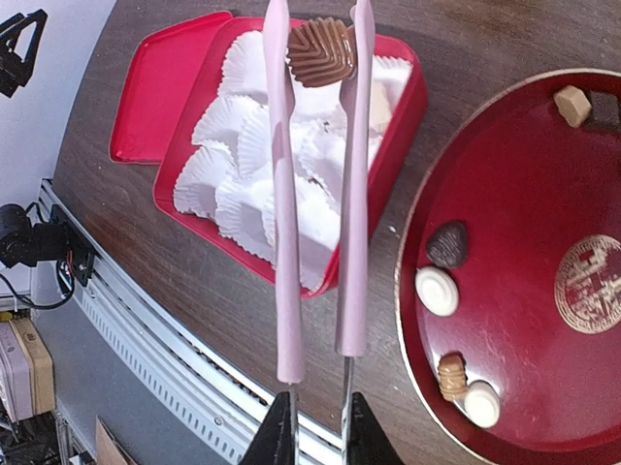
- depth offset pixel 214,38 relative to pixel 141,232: -12.3 centimetres
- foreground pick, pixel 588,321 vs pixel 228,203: pixel 588,321
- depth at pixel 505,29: 20.0 centimetres
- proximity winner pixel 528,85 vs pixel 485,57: pixel 528,85
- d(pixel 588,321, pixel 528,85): 17.2 centimetres
